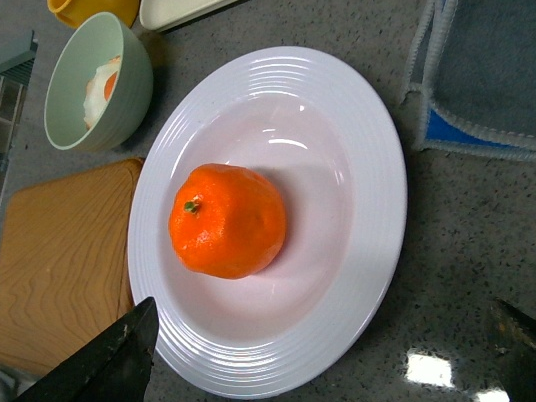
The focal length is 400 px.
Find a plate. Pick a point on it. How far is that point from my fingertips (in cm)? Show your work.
Where the fingertips would meet: pixel (311, 308), depth ≈ 10.0 cm
Plate: pixel (360, 145), depth ≈ 21.1 cm
Forward = object depth - fingertip depth = 21.1 - 10.0 = 11.1 cm
Right of the fingertips ≈ 3.5 cm
Down from the fingertips ≈ -6.1 cm
Straight-line distance = sqrt(forward^2 + right^2 + down^2) = sqrt(11.1^2 + 3.5^2 + (-6.1)^2) = 13.1 cm
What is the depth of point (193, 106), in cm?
29.8
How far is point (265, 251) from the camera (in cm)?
23.5
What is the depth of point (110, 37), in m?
0.394
